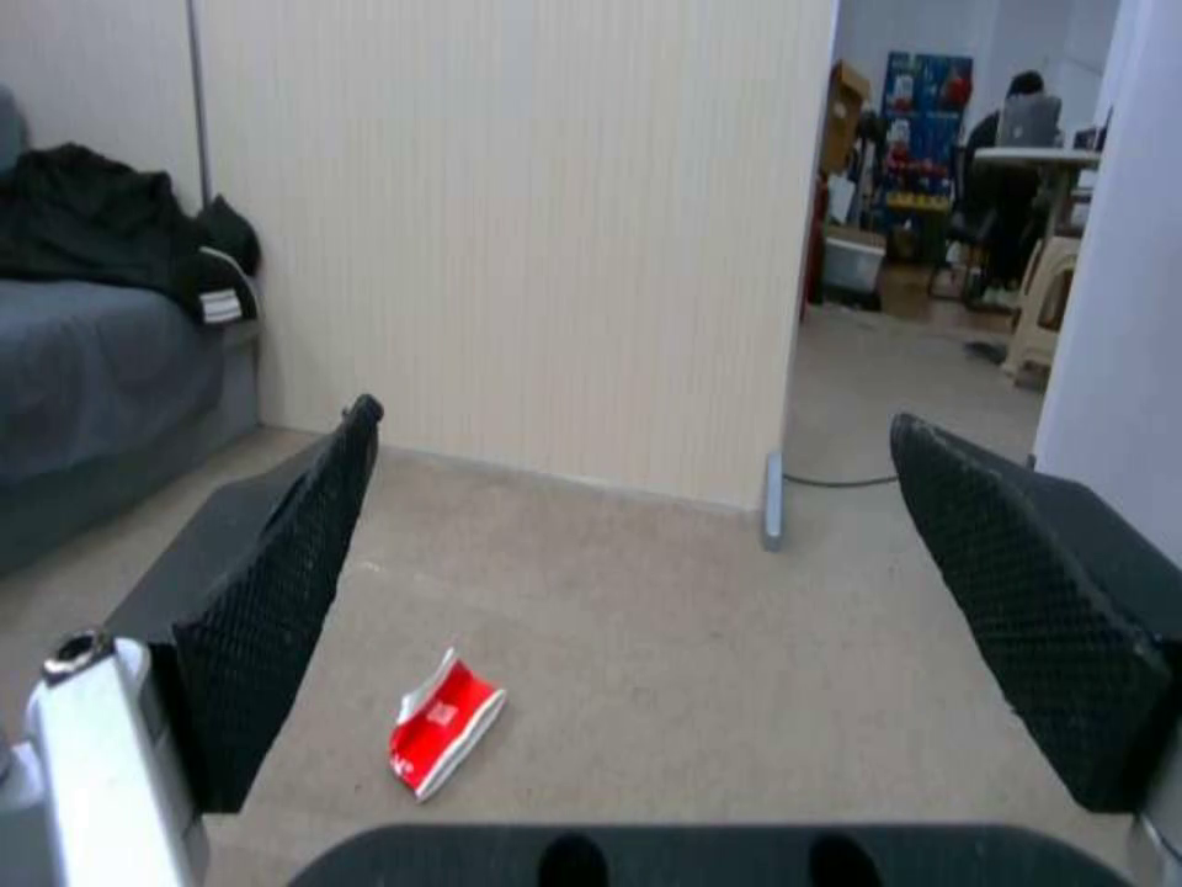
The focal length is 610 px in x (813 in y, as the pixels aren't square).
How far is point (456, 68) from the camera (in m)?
1.228
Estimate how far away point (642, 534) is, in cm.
122.2
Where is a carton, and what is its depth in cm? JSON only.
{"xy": [445, 726], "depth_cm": 71.8}
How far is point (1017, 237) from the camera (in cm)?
440.5
